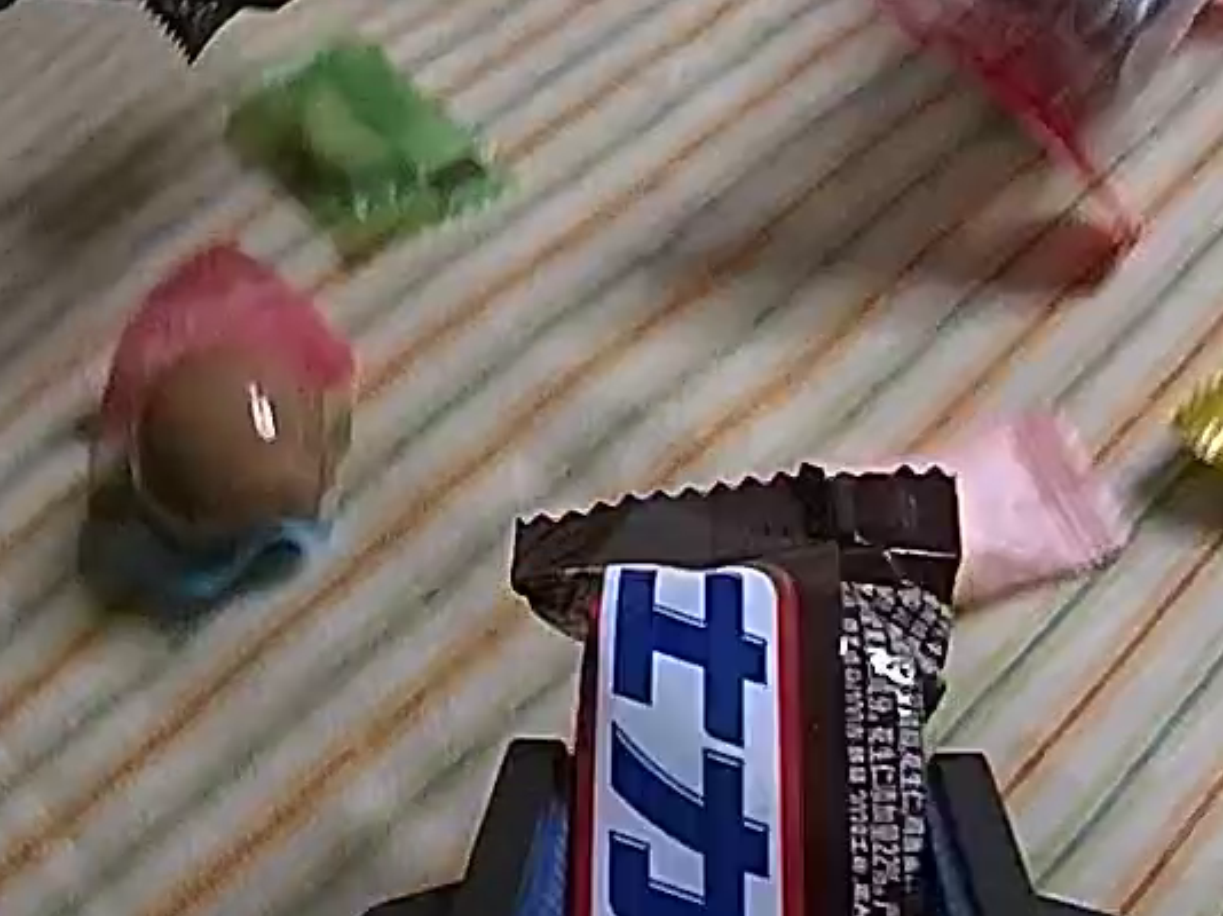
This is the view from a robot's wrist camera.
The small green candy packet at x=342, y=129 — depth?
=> 20 centimeters.
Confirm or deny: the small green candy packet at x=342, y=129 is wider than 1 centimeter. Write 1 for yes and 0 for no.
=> 1
